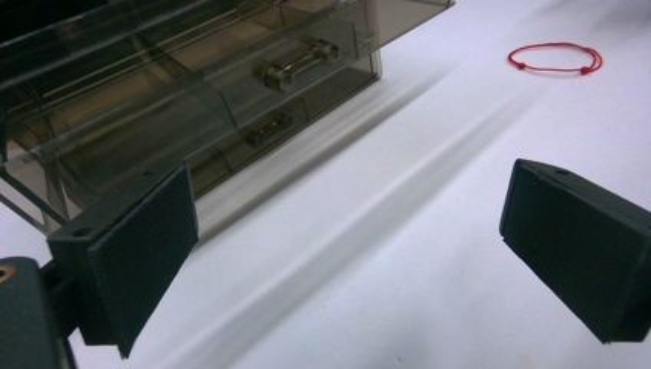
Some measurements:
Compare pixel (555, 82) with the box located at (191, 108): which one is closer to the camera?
box located at (191, 108)

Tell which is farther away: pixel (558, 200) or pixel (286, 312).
pixel (286, 312)

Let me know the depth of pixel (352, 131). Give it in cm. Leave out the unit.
24.5

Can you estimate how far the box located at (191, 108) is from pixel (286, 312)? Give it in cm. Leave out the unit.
9.8

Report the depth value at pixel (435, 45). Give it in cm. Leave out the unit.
31.8

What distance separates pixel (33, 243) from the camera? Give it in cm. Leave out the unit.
23.1

